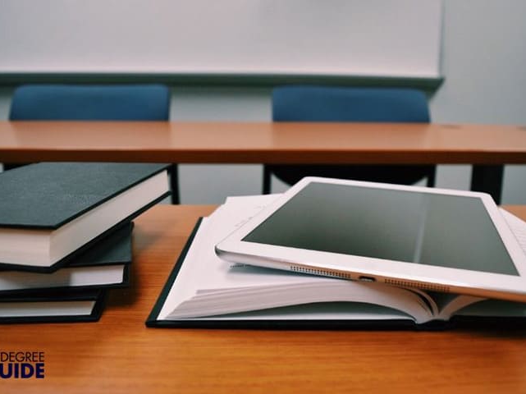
I want to know how far the tablet screen seen at (388, 226) is from the camera. Round it. Reply in plain English.

The depth is 0.31 m.

What's the distance to the tablet seen at (390, 239) from the camera position? Round it. Reply in plain English.

Estimated at 0.29 m.

In this picture, how far from the camera is the spot at (465, 327)? Round it. Reply in plain English.

Depth: 0.28 m.

what depth is the book page seen at (264, 284) at
Round it. Reply in plain English.

Estimated at 0.27 m.

